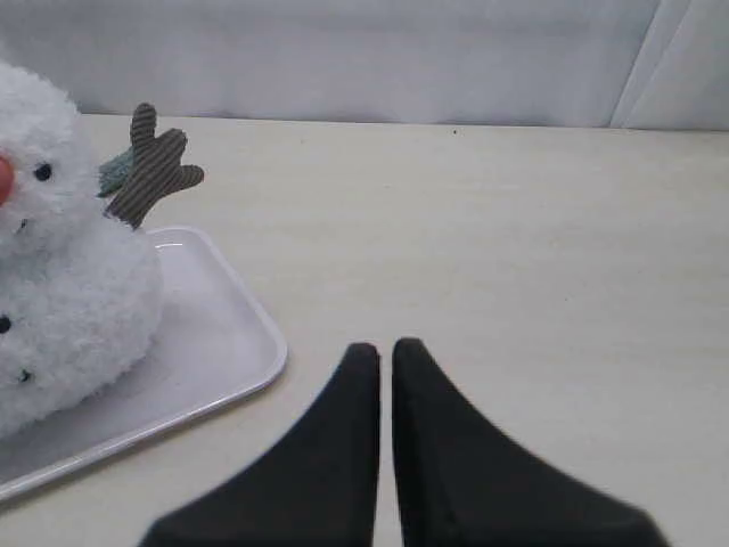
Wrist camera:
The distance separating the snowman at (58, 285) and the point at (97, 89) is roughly 47.2cm.
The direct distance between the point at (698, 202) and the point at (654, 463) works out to 35.3cm.
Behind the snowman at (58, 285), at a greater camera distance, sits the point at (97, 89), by 39.1cm.
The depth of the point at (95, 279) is 28.5cm.
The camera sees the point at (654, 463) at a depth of 31.5cm.
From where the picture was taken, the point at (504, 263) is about 46.7cm away.
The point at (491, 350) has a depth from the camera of 38.2cm.
